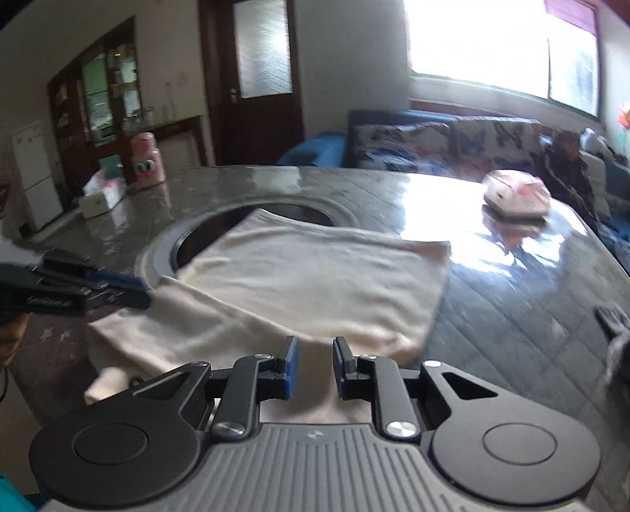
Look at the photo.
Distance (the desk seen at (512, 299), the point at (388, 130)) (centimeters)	166.2
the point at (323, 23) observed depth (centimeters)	147.6
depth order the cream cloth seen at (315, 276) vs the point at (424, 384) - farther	cream cloth seen at (315, 276)
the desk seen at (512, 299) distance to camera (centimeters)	25.0
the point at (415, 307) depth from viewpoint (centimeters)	24.5
